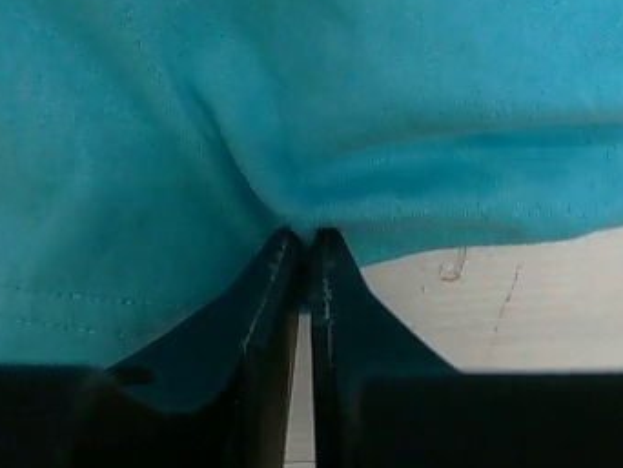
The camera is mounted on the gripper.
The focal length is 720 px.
Find the distance between the spot at (297,124) and the spot at (203,397).
a: 2.7in b: 1.3in
a
depth of the spot at (565,359) relative to the spot at (203,397), how much more
a: 8.2in b: 3.9in
b
Which one is more in the foreground, the spot at (272,335) or the spot at (618,430)?
a: the spot at (272,335) b: the spot at (618,430)
b
Length of the straight line joining the spot at (272,335) and the spot at (367,161)?
a: 1.6in b: 2.9in c: 0.9in
a
For this image, determine the depth of the spot at (297,124).
a: 2.4in b: 5.1in
b
How far are the spot at (565,359) and the spot at (323,124) from each other?
a: 5.5in b: 2.1in c: 3.4in d: 8.9in
c
depth from camera for the spot at (367,161)
a: 5.2in b: 0.9in c: 2.9in d: 1.6in
a
Can you tell if the spot at (323,124) is more than 3in away from the camera?
a: No b: Yes
b
